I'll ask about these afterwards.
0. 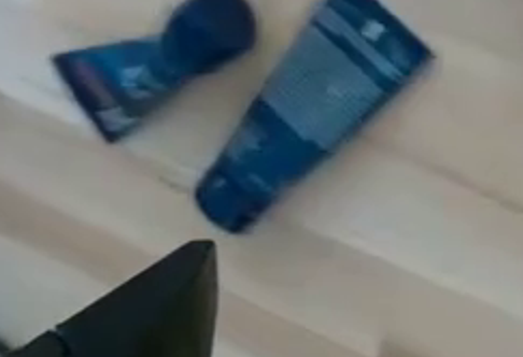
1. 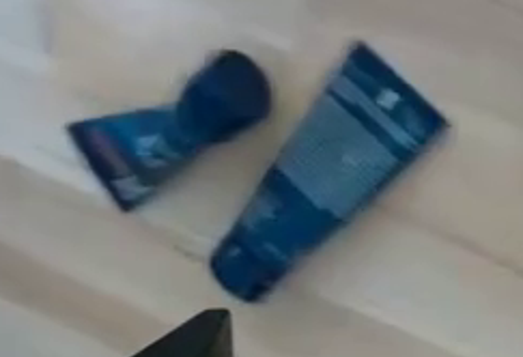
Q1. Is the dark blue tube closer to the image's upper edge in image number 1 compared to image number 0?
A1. no

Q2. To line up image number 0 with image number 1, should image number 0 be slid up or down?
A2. down

